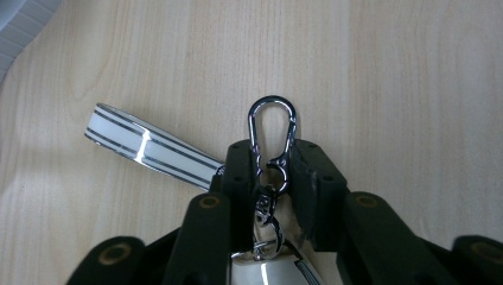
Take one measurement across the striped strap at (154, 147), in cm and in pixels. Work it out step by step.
Real size ≈ 1.8 cm
Opposite edges: (146, 165), (163, 131)
Size in pixels = √((163 − 146)² + (165 − 131)²) = 38 px
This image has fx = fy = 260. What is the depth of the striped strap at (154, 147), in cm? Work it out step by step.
Depth = focal length × real size / size in pixels = 260 × 1.8 / 38 = 12.3 cm
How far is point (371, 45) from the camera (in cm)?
11.4
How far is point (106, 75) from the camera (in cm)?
14.9
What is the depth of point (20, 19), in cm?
15.7
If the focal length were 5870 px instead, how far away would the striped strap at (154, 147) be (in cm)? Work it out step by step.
Depth = focal length × real size / size in pixels = 5870 × 1.8 / 38 = 278.1 cm
